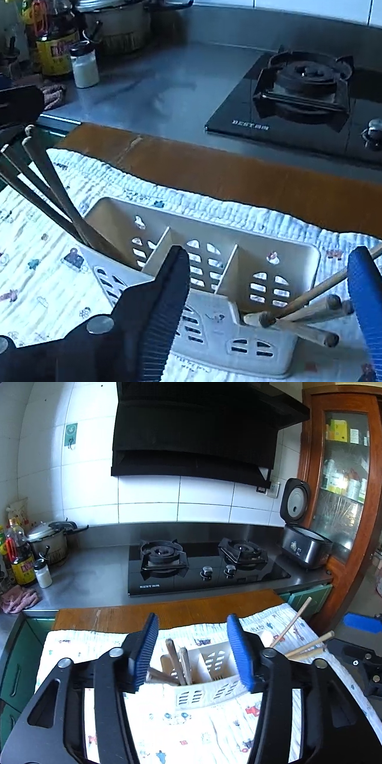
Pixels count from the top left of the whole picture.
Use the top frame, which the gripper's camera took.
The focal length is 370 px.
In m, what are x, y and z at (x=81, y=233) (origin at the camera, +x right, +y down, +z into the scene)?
(-0.086, 0.033, 0.280)

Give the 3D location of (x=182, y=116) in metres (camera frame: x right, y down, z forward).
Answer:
(-0.019, -0.149, 0.742)

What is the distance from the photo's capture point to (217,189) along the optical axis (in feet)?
1.80

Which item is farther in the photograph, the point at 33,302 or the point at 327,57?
the point at 327,57

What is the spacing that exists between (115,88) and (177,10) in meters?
0.37

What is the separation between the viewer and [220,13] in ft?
3.24

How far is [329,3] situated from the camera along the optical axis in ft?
2.81

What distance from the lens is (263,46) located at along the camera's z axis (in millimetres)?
989

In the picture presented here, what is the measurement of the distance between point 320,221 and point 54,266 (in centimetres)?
36.1

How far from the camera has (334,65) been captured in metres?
0.77

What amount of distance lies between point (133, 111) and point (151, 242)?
1.606 feet

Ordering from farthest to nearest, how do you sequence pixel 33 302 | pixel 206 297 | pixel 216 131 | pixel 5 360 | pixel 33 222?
pixel 216 131 > pixel 33 222 > pixel 33 302 > pixel 206 297 > pixel 5 360

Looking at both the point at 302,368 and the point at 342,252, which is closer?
the point at 302,368

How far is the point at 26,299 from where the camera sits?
0.42 metres

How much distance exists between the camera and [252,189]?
1.785 ft

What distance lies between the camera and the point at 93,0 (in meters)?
0.91

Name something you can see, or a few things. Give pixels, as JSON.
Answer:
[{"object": "white slotted utensil caddy", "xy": [219, 282]}]

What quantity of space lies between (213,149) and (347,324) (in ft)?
1.22
